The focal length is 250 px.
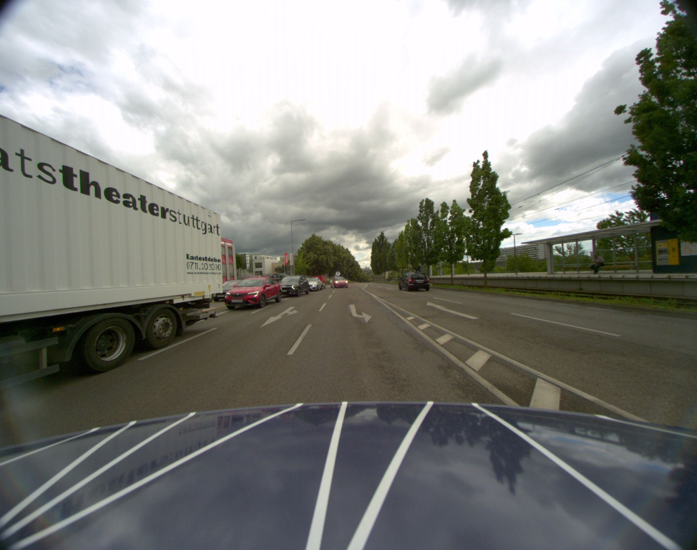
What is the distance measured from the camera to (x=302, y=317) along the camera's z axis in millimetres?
10003

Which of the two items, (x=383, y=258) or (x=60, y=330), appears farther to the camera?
(x=383, y=258)

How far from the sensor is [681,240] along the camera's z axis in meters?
7.91

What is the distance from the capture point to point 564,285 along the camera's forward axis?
1807 centimetres

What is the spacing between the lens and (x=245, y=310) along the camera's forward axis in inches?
508

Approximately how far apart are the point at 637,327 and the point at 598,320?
39.8 inches

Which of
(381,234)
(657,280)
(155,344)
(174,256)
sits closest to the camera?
(155,344)

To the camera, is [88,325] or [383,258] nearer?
[88,325]

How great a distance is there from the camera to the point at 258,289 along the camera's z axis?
12824mm

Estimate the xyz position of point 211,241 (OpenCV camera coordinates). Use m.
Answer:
(-4.21, -1.02, 7.71)

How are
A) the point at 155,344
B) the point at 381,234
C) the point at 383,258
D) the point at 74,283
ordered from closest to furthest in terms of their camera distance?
the point at 74,283 → the point at 155,344 → the point at 383,258 → the point at 381,234

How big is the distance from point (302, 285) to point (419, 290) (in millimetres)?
9077

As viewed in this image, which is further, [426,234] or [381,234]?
[381,234]

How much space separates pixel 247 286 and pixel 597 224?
40.9 m

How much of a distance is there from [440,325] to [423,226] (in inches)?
875

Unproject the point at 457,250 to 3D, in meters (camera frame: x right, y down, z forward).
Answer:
(9.41, -2.11, 22.08)

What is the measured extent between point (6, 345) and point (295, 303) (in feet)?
39.2

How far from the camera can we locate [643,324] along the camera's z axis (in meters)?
7.03

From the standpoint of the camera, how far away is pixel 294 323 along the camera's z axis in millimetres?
8908

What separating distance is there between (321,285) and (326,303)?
13185 millimetres

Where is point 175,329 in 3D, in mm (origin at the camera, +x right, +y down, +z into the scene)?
(-4331, 1369, 6309)

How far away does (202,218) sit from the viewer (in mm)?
7346

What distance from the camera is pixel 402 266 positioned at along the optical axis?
129ft
